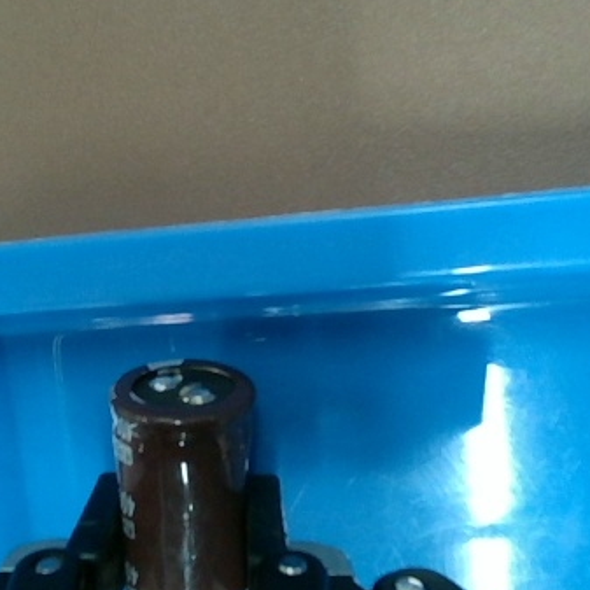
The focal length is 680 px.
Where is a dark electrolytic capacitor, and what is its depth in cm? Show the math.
Position in the image: (179, 414)
Endpoints: (123, 517), (244, 517)
Size in the image = 244 − 123 = 121 px
Actual size ≈ 2.5 cm
Depth = focal length × actual size ÷ size in the image = 680 × 2.5 ÷ 121 = 14.0 cm
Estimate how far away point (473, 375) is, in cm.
14.8
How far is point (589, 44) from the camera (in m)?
0.14
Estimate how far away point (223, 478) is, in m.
0.13
